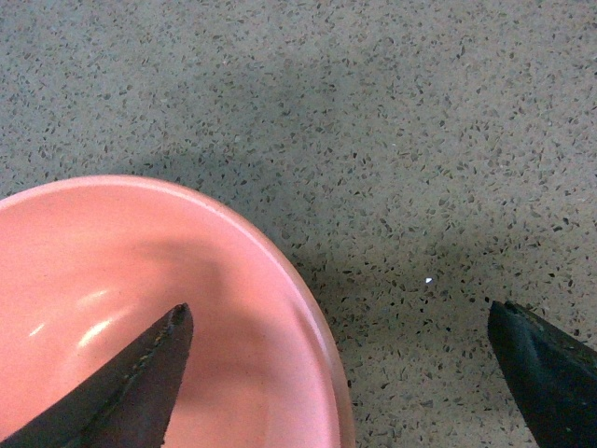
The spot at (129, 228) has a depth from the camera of 12 centimeters.
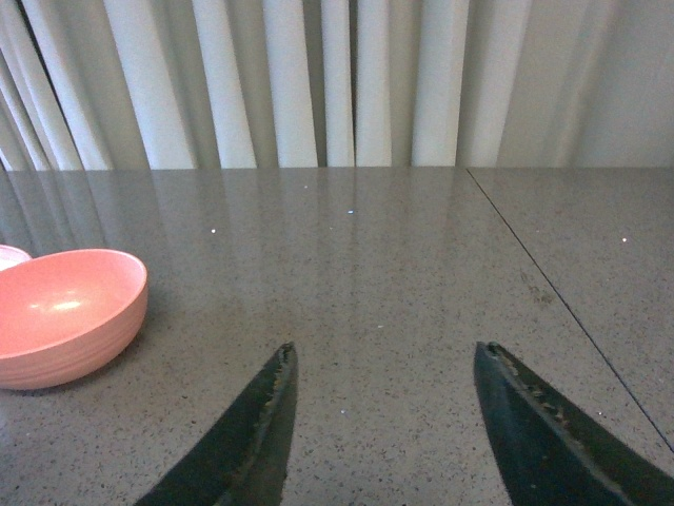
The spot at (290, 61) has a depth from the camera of 64 centimeters.
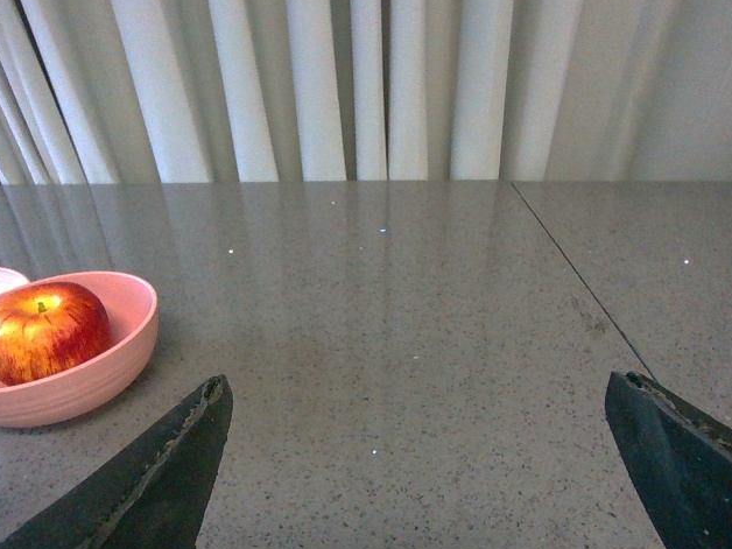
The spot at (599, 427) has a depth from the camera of 29 centimeters.
